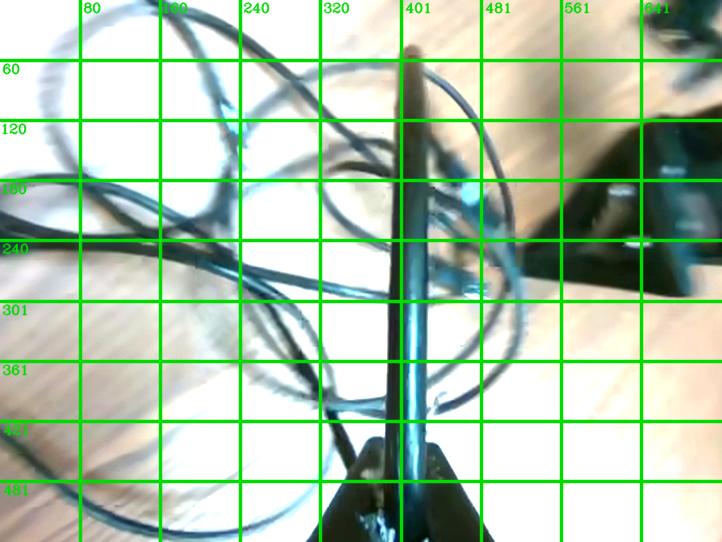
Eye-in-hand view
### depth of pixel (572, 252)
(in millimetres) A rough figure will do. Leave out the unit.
229

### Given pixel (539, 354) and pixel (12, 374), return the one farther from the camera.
pixel (539, 354)

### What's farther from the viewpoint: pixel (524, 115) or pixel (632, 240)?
pixel (524, 115)

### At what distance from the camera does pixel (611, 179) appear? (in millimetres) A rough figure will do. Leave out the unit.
213

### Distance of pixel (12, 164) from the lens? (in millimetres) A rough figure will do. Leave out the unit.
236

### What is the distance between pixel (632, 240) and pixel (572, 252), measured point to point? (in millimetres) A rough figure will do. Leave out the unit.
28

